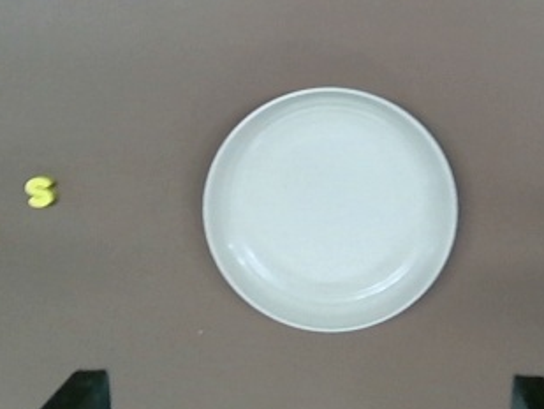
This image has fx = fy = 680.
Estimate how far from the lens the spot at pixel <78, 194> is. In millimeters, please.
589

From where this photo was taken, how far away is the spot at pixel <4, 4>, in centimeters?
55.7

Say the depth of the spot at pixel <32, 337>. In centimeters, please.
62.9

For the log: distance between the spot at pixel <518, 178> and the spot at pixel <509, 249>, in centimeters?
6.0

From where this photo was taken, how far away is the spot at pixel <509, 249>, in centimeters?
54.7

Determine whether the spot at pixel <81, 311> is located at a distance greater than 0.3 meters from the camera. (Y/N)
Y.

